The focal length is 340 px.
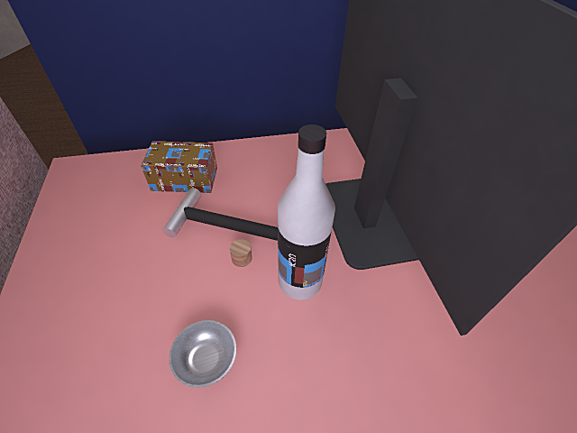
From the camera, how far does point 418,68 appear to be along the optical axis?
1.477 ft

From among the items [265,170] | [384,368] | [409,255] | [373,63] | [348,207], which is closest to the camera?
[384,368]

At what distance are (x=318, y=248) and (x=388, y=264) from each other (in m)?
0.202

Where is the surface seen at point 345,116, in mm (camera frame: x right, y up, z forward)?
(123, 214, 741)

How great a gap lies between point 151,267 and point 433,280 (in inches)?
18.17

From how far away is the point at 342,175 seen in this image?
30.40 inches

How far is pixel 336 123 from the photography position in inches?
43.88

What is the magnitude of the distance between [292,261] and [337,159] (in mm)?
391

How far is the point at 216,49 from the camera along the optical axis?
0.873 metres

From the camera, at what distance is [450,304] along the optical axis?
17.98 inches

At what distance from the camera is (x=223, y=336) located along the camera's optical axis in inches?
20.16

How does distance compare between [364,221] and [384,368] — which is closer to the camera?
[384,368]

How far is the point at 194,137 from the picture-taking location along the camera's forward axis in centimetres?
105.1

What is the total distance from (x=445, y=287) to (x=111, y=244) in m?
0.567

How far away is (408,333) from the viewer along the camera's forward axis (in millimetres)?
535

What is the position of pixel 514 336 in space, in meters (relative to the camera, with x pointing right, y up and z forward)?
(0.351, -0.185, 0.535)

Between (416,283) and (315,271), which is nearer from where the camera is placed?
(315,271)

